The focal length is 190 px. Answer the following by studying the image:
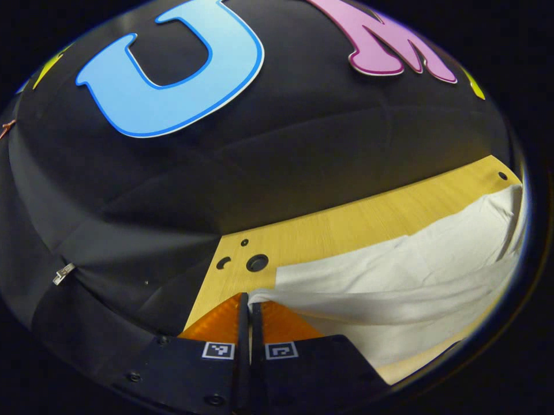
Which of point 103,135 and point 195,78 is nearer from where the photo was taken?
point 195,78

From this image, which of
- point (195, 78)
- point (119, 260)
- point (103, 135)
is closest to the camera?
point (195, 78)

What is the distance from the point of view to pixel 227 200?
39.4cm

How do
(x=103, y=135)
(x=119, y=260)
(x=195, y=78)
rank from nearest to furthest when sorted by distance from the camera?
(x=195, y=78) < (x=103, y=135) < (x=119, y=260)

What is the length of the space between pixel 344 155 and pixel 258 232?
0.319 meters

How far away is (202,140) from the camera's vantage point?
26.4 centimetres

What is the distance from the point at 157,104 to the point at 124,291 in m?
0.643

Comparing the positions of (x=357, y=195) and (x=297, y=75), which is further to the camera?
(x=357, y=195)

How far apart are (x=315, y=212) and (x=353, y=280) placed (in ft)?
0.804

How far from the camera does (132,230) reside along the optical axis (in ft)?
1.373

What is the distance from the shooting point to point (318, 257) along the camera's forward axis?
355mm

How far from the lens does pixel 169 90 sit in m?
0.184

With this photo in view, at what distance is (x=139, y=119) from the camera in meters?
0.204

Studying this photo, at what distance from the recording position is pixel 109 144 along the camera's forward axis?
226mm

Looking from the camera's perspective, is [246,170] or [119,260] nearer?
[246,170]

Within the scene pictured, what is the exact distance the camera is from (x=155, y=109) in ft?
0.653

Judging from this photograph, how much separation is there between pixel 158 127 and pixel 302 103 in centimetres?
22.6

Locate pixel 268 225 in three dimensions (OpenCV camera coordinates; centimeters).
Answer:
(-2.5, 5.6, 51.7)

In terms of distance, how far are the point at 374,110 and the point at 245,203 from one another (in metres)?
0.340

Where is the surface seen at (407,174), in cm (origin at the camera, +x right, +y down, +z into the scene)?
(31.7, -8.8, 35.6)

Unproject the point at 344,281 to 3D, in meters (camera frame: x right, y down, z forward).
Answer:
(0.119, 0.141, 0.279)

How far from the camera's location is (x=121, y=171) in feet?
0.912

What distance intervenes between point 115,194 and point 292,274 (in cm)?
46.3
